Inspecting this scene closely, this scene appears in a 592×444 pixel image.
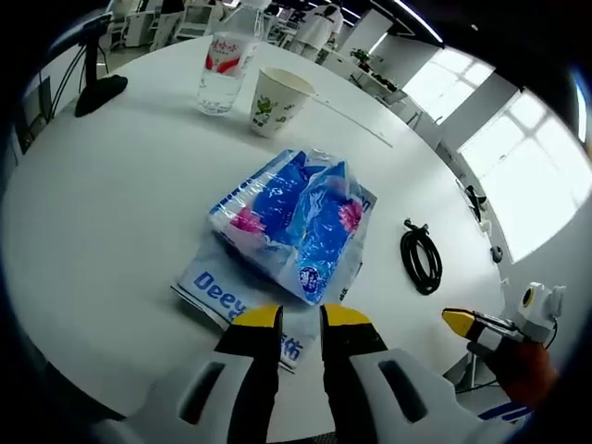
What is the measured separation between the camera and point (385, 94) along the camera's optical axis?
2628mm

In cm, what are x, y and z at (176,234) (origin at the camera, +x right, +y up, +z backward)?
(-9.9, -1.1, -13.1)

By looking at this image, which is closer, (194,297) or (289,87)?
(194,297)

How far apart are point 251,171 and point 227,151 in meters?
0.039

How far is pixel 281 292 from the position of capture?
0.460ft

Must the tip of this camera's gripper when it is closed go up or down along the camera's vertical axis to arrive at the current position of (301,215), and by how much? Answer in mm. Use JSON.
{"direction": "up", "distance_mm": 54}

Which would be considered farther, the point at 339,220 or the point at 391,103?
the point at 391,103

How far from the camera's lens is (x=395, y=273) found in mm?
231

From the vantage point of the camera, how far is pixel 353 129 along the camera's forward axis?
1.327 feet

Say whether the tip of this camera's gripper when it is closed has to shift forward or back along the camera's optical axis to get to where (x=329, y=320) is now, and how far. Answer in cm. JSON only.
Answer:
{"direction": "back", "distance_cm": 3.8}

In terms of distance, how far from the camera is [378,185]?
1.053ft

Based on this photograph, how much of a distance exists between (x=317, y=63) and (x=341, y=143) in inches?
113.52

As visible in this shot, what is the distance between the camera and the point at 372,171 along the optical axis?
13.18 inches

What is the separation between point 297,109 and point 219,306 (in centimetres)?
21.9

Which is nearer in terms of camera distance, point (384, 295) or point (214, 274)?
point (214, 274)

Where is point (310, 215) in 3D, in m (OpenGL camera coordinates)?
(0.007, 0.004, -0.175)

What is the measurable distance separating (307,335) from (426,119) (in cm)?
169.4

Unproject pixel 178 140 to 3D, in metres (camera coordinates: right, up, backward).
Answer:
(-0.136, 0.089, -0.171)

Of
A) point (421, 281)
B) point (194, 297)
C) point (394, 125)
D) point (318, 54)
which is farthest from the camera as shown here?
point (318, 54)

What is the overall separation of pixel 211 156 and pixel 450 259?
0.506 meters

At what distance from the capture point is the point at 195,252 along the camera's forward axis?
132 millimetres

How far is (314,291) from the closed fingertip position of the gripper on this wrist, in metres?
0.025

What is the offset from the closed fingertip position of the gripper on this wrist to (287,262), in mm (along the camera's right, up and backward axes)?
(-7, 25, 7)

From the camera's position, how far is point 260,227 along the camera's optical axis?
0.147m

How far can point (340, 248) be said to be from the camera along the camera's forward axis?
0.622ft

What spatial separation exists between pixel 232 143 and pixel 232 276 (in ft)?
0.507

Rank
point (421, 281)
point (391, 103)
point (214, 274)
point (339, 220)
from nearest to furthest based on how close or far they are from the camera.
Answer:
point (214, 274) → point (339, 220) → point (421, 281) → point (391, 103)
